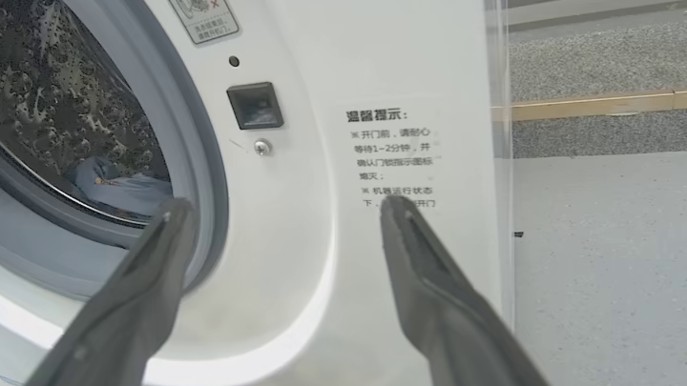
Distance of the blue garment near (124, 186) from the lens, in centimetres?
44.3 cm
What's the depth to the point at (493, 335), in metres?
0.073 m
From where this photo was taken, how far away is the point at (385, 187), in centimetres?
19.5 cm
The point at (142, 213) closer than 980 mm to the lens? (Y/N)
Y
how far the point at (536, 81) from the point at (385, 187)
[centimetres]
77.9 cm
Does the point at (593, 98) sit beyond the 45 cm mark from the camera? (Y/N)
Y
